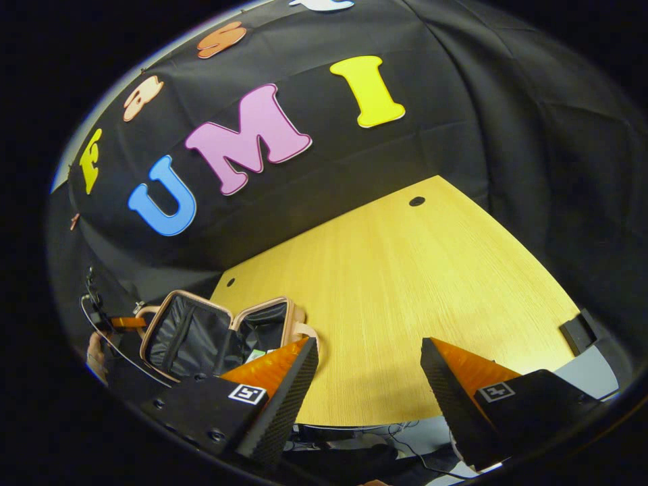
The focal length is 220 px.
Prompt: distance camera point <327, 368>
(A) 60cm
(B) 37cm
Response: (B) 37cm

Prompt: distance camera point <370, 401>
(A) 51cm
(B) 27cm
Response: (B) 27cm

Prompt: distance camera point <449, 290>
(A) 70cm
(B) 36cm
Response: (B) 36cm

Prompt: distance camera point <345, 127>
(A) 29cm
(B) 57cm
(C) 15cm
Response: (B) 57cm

